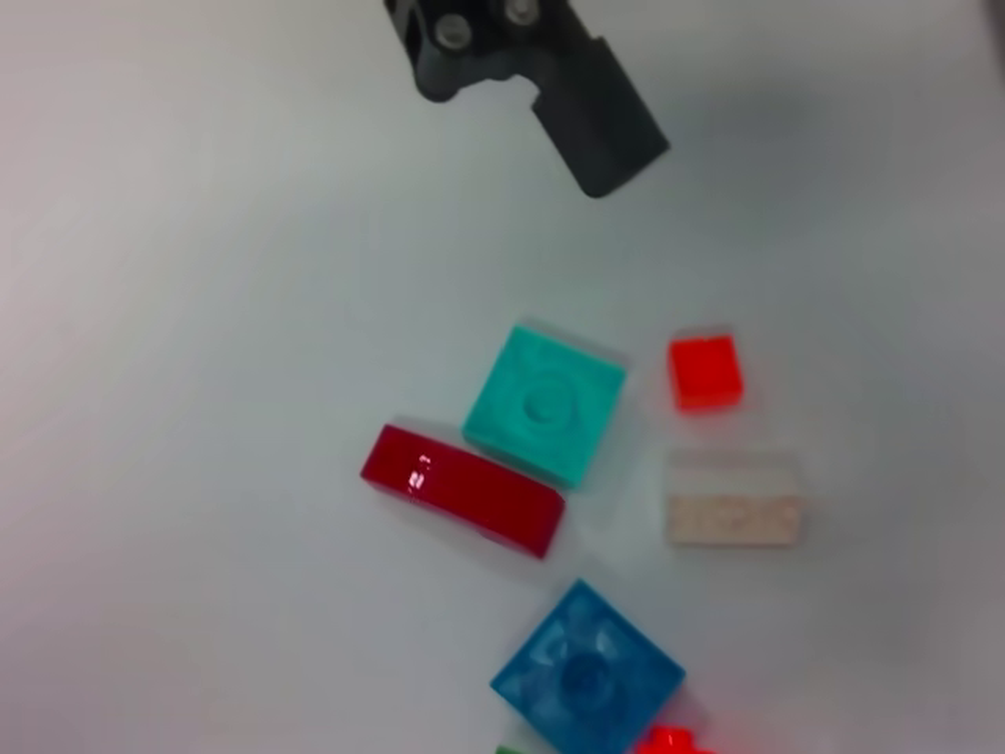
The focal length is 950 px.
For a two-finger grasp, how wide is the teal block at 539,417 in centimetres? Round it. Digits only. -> 3
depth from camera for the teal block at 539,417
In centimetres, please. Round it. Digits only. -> 24
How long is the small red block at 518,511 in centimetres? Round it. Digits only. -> 5
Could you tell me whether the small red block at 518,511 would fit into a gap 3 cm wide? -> yes
